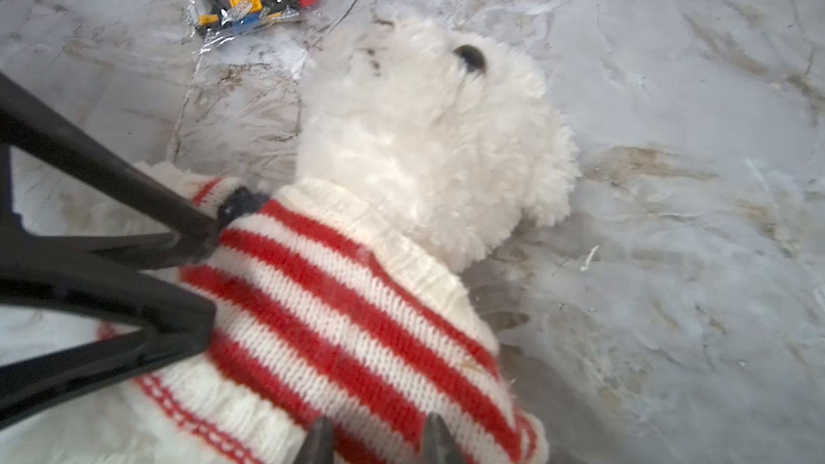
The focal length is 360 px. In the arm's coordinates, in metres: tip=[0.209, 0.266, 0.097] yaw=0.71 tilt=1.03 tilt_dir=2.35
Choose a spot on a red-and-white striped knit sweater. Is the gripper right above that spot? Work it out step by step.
Red-and-white striped knit sweater: at (351, 335)
Where the gripper would land: (373, 434)
Error right in the image ≈ -0.006 m
Error up in the image ≈ 0.024 m
Image right, in the arm's axes = (cos(yaw), sin(yaw)) = (cos(0.71), sin(0.71)) = (0.758, 0.652)
Image up, in the arm's axes = (-sin(yaw), cos(yaw)) = (-0.652, 0.758)
Move = error right · image right + error up · image up = -0.006 · (0.758, 0.652) + 0.024 · (-0.652, 0.758) = (-0.020, 0.014) m
Target = tip + move = (0.209, 0.266) + (-0.020, 0.014) = (0.189, 0.280) m
Distance to move = √((-0.020)² + 0.014²) = 0.024 m
Lined up (within 0.02 m)? 0.024 ≥ 0.02, so no
